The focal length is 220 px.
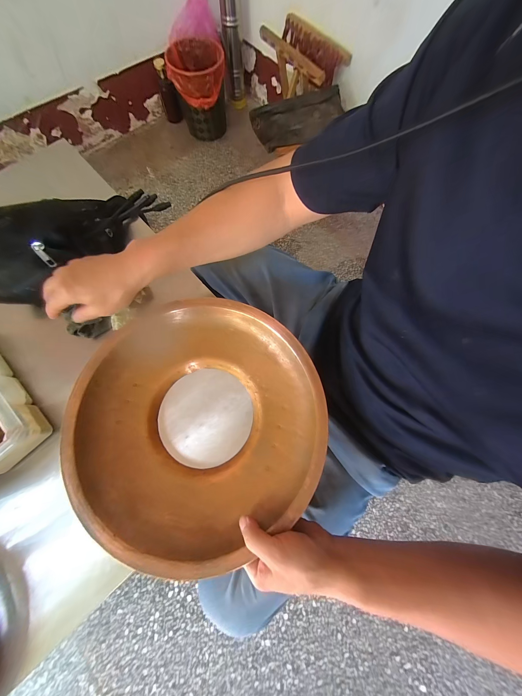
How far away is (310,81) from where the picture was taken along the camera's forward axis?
0.796 meters

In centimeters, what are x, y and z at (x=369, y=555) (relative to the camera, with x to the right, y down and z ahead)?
(12.7, 24.3, 26.3)

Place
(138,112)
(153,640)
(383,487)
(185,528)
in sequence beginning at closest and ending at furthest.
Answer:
(185,528) < (383,487) < (153,640) < (138,112)

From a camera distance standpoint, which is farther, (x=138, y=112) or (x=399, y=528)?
(x=138, y=112)

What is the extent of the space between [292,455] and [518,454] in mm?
219

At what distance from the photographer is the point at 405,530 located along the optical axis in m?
0.701

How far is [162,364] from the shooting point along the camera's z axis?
358 millimetres

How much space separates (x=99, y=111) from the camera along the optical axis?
102.3cm

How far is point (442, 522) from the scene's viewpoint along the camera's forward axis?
71.1cm

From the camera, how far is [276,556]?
0.240 m

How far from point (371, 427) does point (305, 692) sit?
83.9cm

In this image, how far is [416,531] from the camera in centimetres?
70.3

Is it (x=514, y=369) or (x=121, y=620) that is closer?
(x=514, y=369)

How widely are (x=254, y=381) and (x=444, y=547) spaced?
312mm

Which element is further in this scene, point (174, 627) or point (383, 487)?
point (174, 627)

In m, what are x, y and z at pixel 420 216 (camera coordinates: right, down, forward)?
(0.138, -0.115, 0.195)

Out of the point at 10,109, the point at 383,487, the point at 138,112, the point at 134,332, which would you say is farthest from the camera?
the point at 138,112

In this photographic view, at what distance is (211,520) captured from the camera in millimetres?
291

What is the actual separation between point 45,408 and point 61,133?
135.1 cm

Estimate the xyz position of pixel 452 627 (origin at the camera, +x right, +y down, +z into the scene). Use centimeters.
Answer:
(18.7, 27.2, 21.8)

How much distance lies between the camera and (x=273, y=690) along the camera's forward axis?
595 mm

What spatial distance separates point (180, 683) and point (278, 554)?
0.793 m

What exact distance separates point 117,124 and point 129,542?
1658mm
